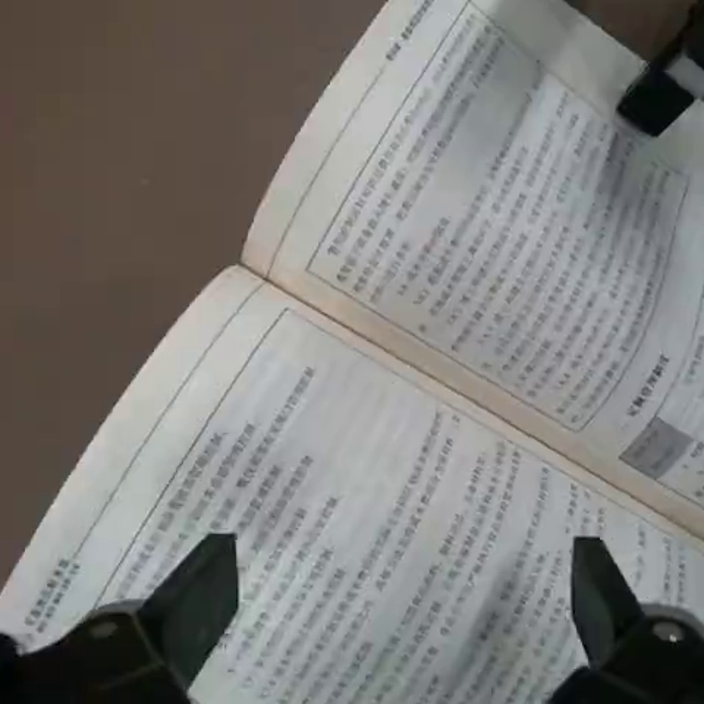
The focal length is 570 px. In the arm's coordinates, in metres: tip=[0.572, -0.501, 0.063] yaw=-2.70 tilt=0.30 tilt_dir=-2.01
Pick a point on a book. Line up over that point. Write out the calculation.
Book: at (509, 326)
Going straight down, the gripper lands at: (395, 524)
Gap right in the picture ≈ 0.043 m
Gap up in the picture ≈ 0.066 m
Picture right, in the arm's axes = (cos(yaw), sin(yaw)) = (cos(-2.70), sin(-2.70)) = (-0.904, -0.427)
Picture up, in the arm's axes = (-sin(yaw), cos(yaw)) = (0.427, -0.904)
Move = gap right × picture right + gap up × picture up = 0.043 × (-0.904, -0.427) + 0.066 × (0.427, -0.904) = (-0.011, -0.078) m
Target = tip + move = (0.572, -0.501) + (-0.011, -0.078) = (0.561, -0.579) m
Length of the move = √((-0.011)² + (-0.078)²) = 0.079 m
Already lined up (within 0.02 m)? 0.079 ≥ 0.02, so no
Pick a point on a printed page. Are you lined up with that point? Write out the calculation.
Printed page: at (643, 299)
Going straight down, the gripper lands at: (395, 524)
Gap right in the picture ≈ 0.096 m
Gap up in the picture ≈ 0.077 m
Picture right, in the arm's axes = (cos(yaw), sin(yaw)) = (cos(-2.70), sin(-2.70)) = (-0.904, -0.427)
Picture up, in the arm's axes = (-sin(yaw), cos(yaw)) = (0.427, -0.904)
Move = gap right × picture right + gap up × picture up = 0.096 × (-0.904, -0.427) + 0.077 × (0.427, -0.904) = (-0.054, -0.111) m
Target = tip + move = (0.572, -0.501) + (-0.054, -0.111) = (0.518, -0.612) m
Length of the move = √((-0.054)² + (-0.111)²) = 0.123 m
Lined up (within 0.02 m)? 0.123 ≥ 0.02, so no
